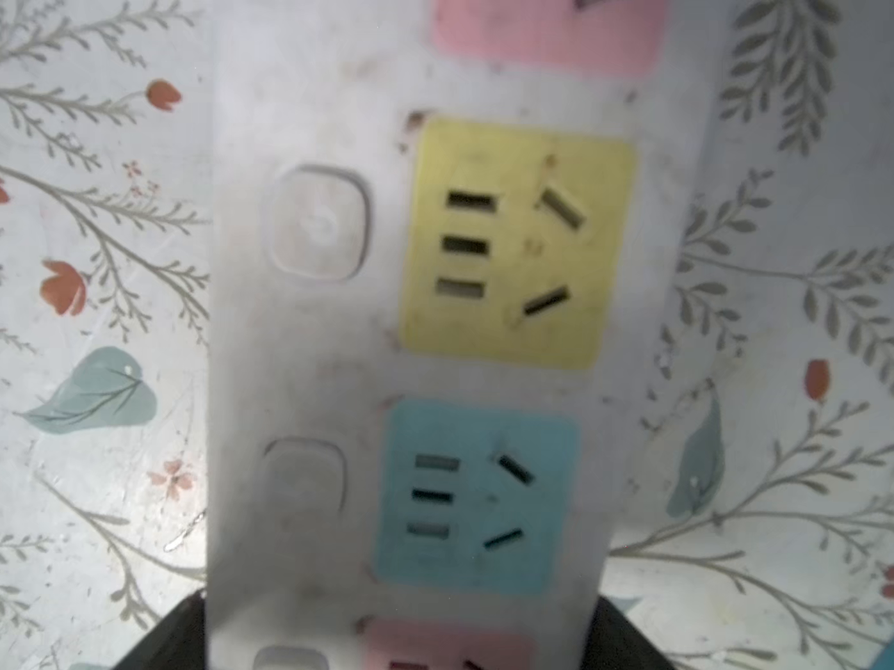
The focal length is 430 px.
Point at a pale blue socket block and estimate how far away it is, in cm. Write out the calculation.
Location: (479, 468)
Endpoints: (383, 487), (567, 511)
Size in pixels = sqrt((567 - 383)^2 + (511 - 487)^2) = 186 px
True size: about 3.4 cm
Depth = focal length * true size / size in pixels = 430 * 3.4 / 186 = 7.9 cm
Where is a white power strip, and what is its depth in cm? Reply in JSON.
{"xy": [458, 150], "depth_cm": 6.4}
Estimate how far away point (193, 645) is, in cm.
8.3
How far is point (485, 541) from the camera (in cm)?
7.8
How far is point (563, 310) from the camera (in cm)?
7.0
